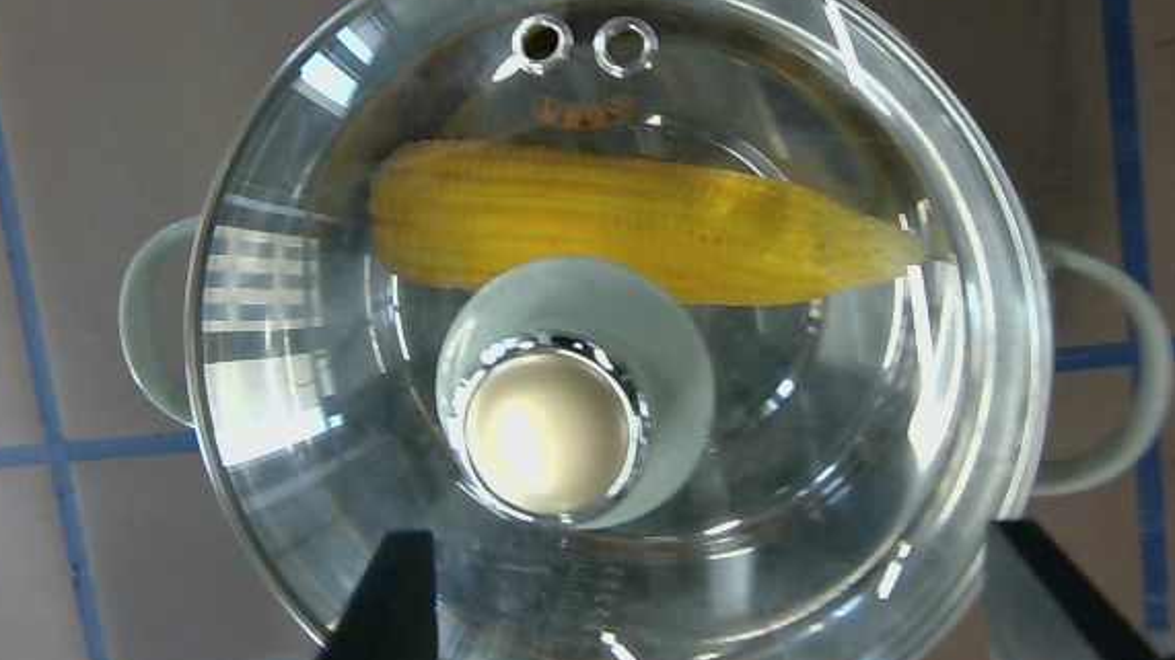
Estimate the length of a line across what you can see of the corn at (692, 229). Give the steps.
True size ~ 17.8 cm
Edges: (372, 209), (918, 244)
Size in the image = sqrt((918 - 372)**2 + (244 - 209)**2) = 547 px
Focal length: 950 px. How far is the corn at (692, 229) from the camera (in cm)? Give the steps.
Distance = focal length * true size / size in the image = 950 * 17.8 / 547 = 30.9 cm
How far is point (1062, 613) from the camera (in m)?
0.12
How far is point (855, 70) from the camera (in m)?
0.26
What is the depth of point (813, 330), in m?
0.35
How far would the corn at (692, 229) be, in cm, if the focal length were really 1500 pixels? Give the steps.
Distance = focal length * true size / size in the image = 1500 * 17.8 / 547 = 48.8 cm
